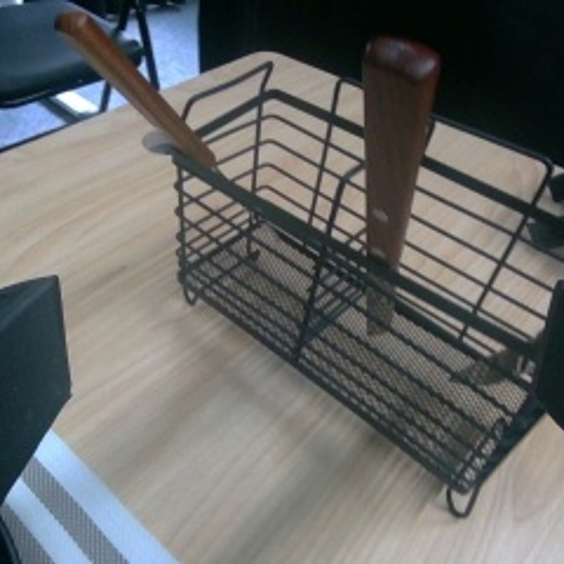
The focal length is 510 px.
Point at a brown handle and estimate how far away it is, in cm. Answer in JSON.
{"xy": [395, 142], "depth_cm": 13.2}
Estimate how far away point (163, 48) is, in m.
2.174
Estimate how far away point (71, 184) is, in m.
0.429
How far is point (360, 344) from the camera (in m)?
0.325
